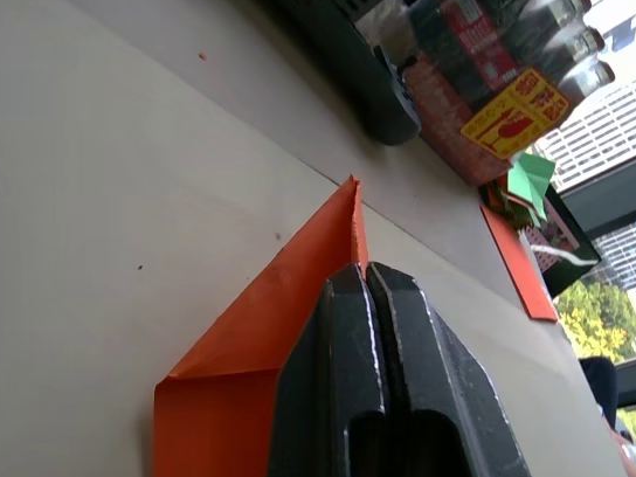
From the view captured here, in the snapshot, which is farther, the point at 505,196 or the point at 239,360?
the point at 505,196

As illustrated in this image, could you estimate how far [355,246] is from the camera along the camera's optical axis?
0.117 metres

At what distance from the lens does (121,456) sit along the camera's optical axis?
9.8 centimetres

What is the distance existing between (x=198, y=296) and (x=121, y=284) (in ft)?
0.077

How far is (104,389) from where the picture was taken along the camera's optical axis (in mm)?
102

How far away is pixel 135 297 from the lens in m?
0.119

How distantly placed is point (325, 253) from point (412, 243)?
18.6 centimetres

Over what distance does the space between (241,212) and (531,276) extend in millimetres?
518

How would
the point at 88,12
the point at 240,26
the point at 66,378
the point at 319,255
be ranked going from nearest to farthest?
1. the point at 66,378
2. the point at 319,255
3. the point at 88,12
4. the point at 240,26

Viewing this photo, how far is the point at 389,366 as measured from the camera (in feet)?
0.216

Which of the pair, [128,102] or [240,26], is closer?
[128,102]

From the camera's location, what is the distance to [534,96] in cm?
43.0

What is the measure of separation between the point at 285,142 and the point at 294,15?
105mm

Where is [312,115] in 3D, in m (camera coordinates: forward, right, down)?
(0.275, -0.003, -0.073)

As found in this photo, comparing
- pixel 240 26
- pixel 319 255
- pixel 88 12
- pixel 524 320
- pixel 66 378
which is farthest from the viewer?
pixel 524 320

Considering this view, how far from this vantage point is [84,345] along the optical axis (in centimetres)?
10.4

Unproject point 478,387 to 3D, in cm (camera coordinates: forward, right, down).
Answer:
(6.4, 2.3, 2.1)

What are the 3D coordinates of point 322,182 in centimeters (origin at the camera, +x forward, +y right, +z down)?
(24.0, 0.2, -2.9)

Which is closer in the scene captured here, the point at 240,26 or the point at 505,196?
the point at 240,26

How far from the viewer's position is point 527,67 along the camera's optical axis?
1.345 ft

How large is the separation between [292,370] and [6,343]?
0.063m

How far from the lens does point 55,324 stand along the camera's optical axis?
10.1 centimetres
